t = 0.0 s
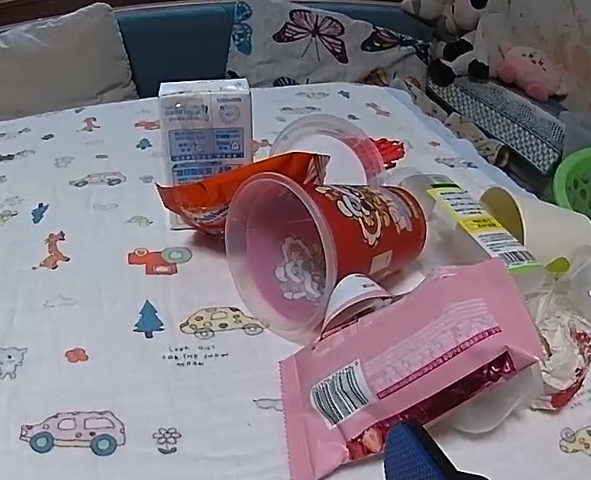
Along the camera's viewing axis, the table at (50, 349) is 26.1 cm out.
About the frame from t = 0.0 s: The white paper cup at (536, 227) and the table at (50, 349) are 31.9 cm apart.
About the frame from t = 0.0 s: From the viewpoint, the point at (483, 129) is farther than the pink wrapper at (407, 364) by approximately 109.8 cm.
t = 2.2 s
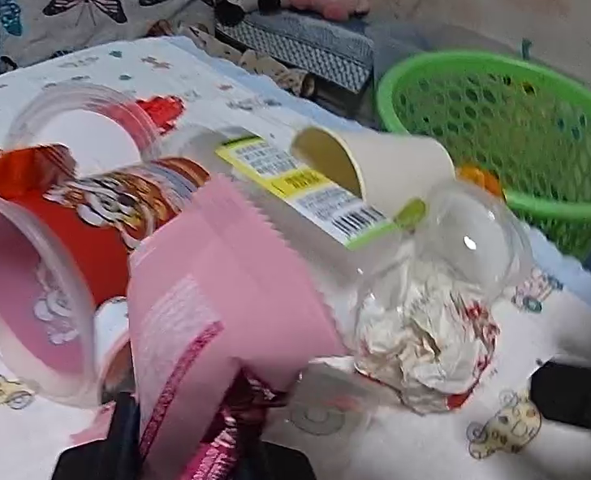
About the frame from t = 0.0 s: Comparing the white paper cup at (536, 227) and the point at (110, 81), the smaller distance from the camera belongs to the white paper cup at (536, 227).
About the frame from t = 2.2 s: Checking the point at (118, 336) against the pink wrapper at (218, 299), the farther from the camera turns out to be the point at (118, 336).
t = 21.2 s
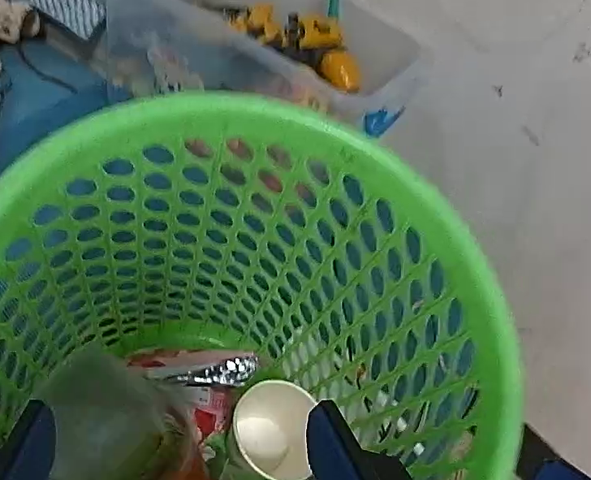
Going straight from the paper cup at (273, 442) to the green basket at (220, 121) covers 22.1 cm.
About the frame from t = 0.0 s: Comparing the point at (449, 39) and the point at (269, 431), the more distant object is the point at (449, 39).
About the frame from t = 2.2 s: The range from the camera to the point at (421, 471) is 18.0 cm.
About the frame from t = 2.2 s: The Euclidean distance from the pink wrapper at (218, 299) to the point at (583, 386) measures 10.4 cm.
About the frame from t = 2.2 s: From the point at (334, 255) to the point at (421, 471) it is 9.4 cm.
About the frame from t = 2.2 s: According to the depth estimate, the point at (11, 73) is 51.8 cm from the camera.
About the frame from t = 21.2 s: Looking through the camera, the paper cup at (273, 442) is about 33.6 cm away.
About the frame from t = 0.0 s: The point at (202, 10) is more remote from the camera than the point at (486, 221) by 96.2 cm.
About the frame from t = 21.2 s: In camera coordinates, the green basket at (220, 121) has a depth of 26.0 cm.
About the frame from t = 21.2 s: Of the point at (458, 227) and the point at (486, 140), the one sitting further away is the point at (486, 140).
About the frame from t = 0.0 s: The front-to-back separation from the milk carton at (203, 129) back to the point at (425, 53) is 110.3 cm.
